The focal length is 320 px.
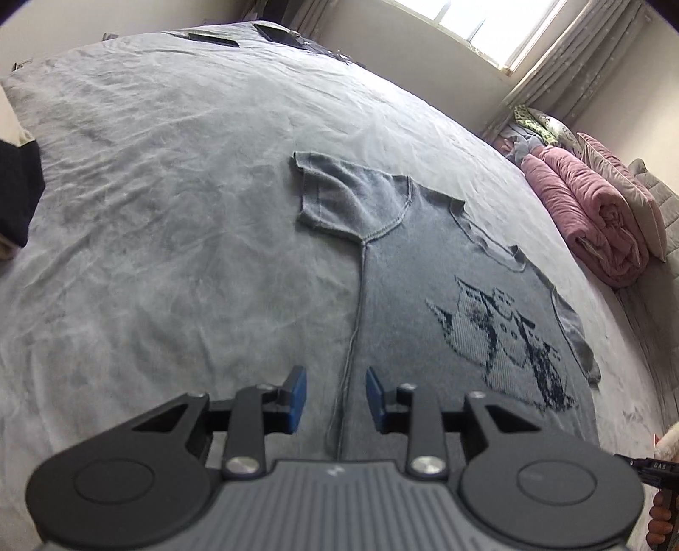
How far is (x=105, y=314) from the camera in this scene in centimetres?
16.6

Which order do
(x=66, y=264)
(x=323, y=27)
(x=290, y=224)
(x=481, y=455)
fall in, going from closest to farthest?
(x=481, y=455) → (x=66, y=264) → (x=290, y=224) → (x=323, y=27)

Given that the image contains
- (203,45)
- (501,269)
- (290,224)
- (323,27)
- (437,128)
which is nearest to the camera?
(290,224)

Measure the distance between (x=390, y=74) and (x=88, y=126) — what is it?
7.765ft

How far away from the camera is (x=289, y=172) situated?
0.345 m

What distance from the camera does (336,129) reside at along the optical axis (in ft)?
1.623

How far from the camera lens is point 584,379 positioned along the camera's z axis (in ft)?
1.325

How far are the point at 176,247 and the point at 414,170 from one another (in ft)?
1.495

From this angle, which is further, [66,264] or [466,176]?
[466,176]

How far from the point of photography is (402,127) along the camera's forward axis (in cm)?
70.8

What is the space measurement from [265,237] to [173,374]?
144 mm

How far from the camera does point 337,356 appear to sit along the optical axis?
0.745ft

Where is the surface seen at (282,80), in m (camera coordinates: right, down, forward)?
(-0.114, -0.485, 0.578)

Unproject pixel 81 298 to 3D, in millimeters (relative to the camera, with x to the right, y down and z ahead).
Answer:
(-168, -1, 162)

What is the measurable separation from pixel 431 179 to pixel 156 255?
497 mm

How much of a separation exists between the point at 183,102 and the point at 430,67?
7.496 ft

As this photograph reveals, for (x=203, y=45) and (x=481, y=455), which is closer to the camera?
(x=481, y=455)

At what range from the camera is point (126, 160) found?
245 mm

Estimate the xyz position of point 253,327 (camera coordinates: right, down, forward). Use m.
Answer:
(-0.055, 0.020, 0.212)

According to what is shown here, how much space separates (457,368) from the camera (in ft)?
0.891

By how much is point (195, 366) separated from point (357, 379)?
109 mm

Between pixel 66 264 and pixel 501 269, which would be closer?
pixel 66 264

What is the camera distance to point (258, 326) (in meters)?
0.213
